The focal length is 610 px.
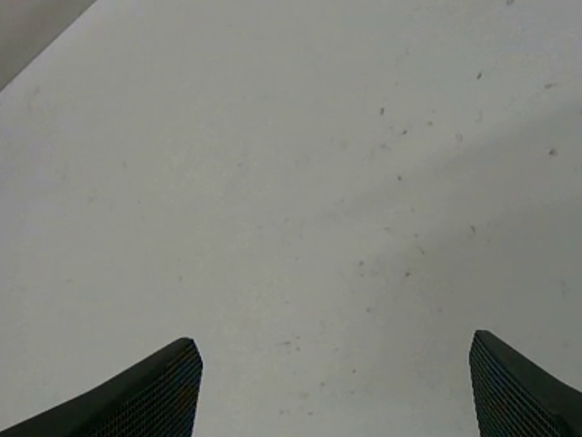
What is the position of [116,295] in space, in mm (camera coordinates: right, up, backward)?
(-117, -52, -422)

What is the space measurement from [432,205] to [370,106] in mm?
71

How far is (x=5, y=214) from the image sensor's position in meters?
0.596

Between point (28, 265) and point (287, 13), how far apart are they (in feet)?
1.014

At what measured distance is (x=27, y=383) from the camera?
473 millimetres

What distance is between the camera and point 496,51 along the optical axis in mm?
267

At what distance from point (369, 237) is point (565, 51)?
0.379 feet

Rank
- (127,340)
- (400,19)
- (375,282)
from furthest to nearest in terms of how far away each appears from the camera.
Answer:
(127,340), (400,19), (375,282)

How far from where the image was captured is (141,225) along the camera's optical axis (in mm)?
426

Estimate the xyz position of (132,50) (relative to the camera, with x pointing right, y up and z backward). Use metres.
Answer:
(-0.125, 0.133, -0.513)

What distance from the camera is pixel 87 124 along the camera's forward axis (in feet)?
1.738

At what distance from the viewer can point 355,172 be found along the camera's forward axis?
11.97 inches

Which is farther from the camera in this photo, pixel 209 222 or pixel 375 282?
pixel 209 222

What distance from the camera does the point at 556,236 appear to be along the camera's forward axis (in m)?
0.222

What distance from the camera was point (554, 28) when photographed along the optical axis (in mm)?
250

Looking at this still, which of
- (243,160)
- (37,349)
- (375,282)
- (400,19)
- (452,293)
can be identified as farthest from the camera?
(37,349)

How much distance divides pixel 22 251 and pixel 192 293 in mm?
250

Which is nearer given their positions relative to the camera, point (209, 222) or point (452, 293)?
point (452, 293)

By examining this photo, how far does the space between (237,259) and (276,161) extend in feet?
0.193

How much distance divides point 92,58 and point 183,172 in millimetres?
214

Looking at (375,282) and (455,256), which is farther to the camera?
(375,282)

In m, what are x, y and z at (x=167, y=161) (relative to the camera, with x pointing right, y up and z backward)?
(-0.082, 0.037, -0.426)

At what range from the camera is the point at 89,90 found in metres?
0.547
